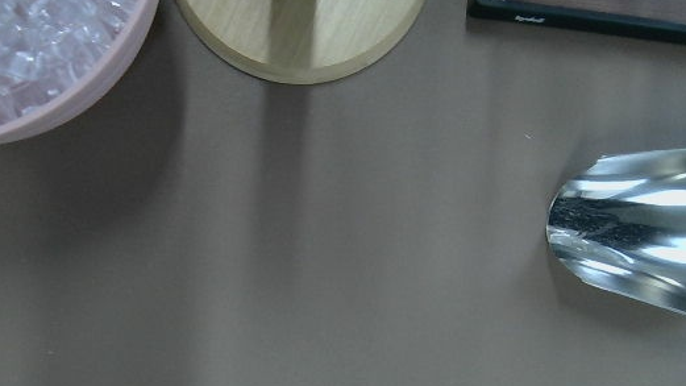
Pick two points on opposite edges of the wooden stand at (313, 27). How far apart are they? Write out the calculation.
Real size ~ 12.2 cm
Opposite edges: (192, 27), (410, 27)
Size in pixels = 410 - 192 = 218 px
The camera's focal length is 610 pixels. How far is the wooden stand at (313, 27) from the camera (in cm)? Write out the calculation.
Distance from the camera = focal length * real size / size in pixels = 610 * 12.2 / 218 = 34.1 cm
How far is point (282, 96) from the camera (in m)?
0.349
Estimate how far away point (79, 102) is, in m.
0.266
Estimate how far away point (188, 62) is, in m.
0.347
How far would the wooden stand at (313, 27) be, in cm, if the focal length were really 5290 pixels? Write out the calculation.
Distance from the camera = focal length * real size / size in pixels = 5290 * 12.2 / 218 = 296.0 cm
